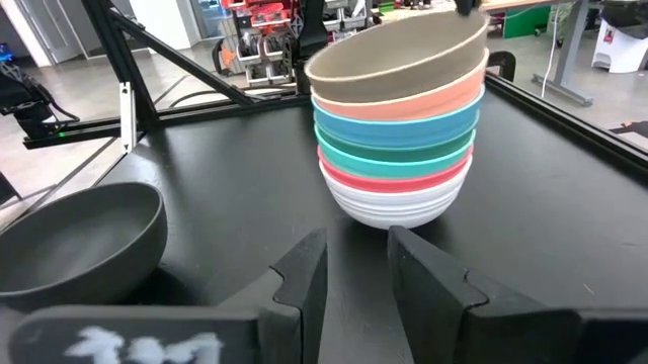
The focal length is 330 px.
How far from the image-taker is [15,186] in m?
3.053

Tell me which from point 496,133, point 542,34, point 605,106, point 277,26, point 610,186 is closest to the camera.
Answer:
point 610,186

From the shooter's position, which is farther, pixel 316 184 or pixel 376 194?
pixel 316 184

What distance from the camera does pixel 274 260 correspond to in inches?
13.64

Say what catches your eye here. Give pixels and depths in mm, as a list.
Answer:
- tan bowl (400,56): 330 mm

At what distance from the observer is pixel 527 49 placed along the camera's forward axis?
4.670 m

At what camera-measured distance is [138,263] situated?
287mm

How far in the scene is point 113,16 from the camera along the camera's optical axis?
62.3 centimetres

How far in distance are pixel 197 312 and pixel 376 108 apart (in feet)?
0.722

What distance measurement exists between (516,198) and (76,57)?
7.675 meters

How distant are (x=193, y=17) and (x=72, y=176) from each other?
3.903m

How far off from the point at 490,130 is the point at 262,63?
8.506ft

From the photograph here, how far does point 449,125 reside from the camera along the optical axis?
0.242 metres

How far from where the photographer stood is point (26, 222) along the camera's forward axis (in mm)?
325

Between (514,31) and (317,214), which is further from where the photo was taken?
(514,31)

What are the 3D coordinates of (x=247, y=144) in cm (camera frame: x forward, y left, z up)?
(61.1, 14.5, 7.6)

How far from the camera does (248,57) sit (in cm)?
278.1

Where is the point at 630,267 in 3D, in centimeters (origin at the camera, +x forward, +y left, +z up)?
(27.9, -26.4, -7.2)
